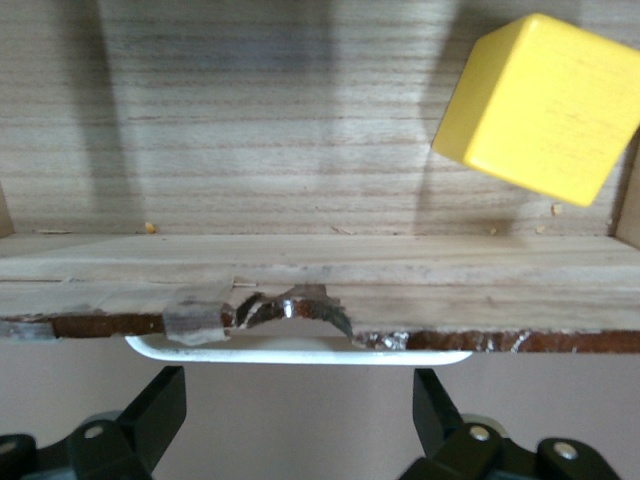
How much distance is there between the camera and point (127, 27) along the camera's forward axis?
16.9 cm

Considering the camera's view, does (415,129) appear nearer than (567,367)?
Yes

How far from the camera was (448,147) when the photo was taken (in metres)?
0.150

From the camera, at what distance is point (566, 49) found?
11.9 cm

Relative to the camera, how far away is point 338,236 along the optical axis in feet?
0.622

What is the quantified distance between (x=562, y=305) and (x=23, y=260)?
0.212 m

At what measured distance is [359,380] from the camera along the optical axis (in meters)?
0.349

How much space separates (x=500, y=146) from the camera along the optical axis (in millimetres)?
129

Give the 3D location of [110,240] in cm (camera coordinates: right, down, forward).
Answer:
(-10.3, -0.2, 18.7)

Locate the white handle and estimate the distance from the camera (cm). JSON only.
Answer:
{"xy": [299, 351], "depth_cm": 21.4}

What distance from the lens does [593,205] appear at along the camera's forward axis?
0.182 m

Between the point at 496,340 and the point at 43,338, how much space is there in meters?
0.143

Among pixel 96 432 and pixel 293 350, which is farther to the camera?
pixel 293 350

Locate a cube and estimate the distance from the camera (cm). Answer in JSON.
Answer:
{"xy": [540, 105], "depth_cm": 12.4}

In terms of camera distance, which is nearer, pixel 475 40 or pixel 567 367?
pixel 475 40

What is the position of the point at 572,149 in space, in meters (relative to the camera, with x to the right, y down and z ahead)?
(0.083, -0.032, 0.128)

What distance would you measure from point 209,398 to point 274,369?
70 millimetres

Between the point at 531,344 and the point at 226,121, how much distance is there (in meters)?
0.152

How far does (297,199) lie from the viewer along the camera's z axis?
187 mm
